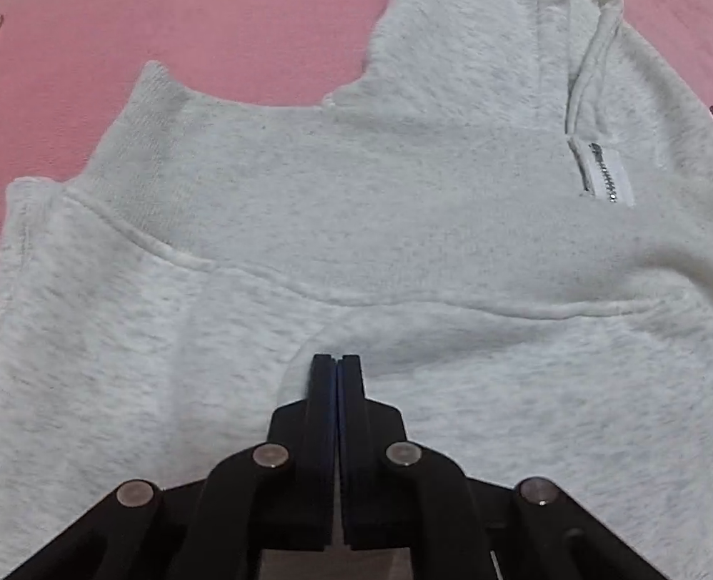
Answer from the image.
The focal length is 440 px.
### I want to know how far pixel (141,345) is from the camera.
Approximately 5.8 inches.

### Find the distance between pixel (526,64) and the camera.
Approximately 8.9 inches.

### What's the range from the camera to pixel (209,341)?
Approximately 5.8 inches.

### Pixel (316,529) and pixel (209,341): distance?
Approximately 3.7 inches.

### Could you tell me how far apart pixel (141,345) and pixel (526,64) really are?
Approximately 9.9 inches.

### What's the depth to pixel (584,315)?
Approximately 6.2 inches.

